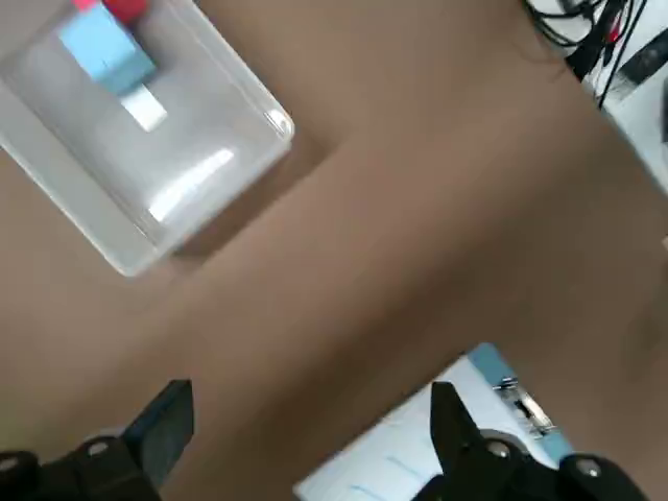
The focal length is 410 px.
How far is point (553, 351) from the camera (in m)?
0.55
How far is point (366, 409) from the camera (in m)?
0.55
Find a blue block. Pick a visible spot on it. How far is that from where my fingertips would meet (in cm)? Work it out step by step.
Where the fingertips would meet: at (314, 387), depth ≈ 15.6 cm
Blue block: at (108, 52), depth ≈ 44.0 cm
Forward = object depth − fingertip depth = 44.0 − 15.6 = 28.4 cm
Right of the fingertips ≈ -24.1 cm
Down from the fingertips ≈ -27.4 cm
Straight-line distance = √(forward² + right² + down²) = √(28.4² + (-24.1)² + (-27.4)²) = 46.2 cm
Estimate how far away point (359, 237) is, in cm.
52.9
